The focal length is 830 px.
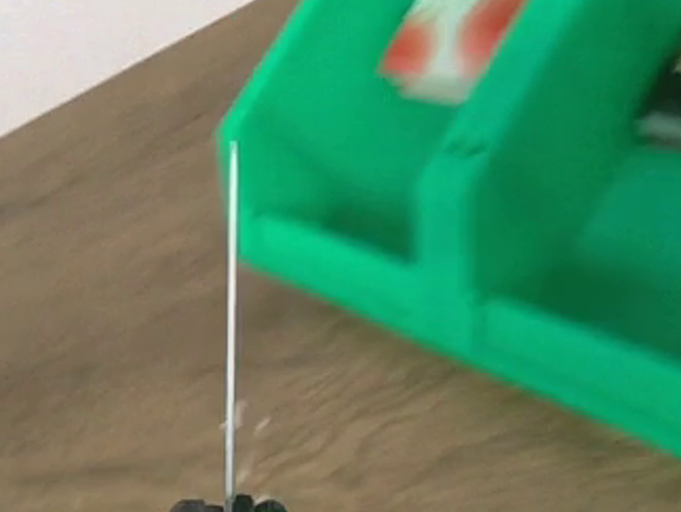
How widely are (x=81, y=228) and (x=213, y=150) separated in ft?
0.351

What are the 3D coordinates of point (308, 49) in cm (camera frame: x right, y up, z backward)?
(-1.5, 9.2, -37.0)

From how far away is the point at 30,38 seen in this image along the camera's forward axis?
0.550m

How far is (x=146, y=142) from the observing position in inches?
20.49

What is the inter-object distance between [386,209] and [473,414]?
0.356ft

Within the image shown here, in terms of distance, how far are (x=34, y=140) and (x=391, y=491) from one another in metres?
0.411

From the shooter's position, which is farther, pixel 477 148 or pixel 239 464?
pixel 239 464

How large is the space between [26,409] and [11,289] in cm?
10.0

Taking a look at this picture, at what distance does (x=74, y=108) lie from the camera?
1.936ft

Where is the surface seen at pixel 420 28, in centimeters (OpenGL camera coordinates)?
(3.6, 10.7, -39.5)

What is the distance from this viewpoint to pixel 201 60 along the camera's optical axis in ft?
1.750

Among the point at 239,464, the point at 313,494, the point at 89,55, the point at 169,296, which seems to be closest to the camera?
the point at 313,494

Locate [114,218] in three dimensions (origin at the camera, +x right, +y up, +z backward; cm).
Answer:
(-14.1, 2.4, -50.0)

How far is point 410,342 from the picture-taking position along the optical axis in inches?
13.97

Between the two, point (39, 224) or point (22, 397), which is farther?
point (39, 224)

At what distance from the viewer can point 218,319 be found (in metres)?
0.416

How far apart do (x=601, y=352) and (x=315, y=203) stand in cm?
16.6

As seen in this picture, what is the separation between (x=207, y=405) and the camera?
1.290 feet

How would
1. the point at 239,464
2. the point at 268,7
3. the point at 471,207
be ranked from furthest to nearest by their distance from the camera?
the point at 268,7 → the point at 239,464 → the point at 471,207

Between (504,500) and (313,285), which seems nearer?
(504,500)

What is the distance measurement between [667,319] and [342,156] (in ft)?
0.534

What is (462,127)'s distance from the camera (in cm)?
28.8

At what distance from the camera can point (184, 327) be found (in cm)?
42.5
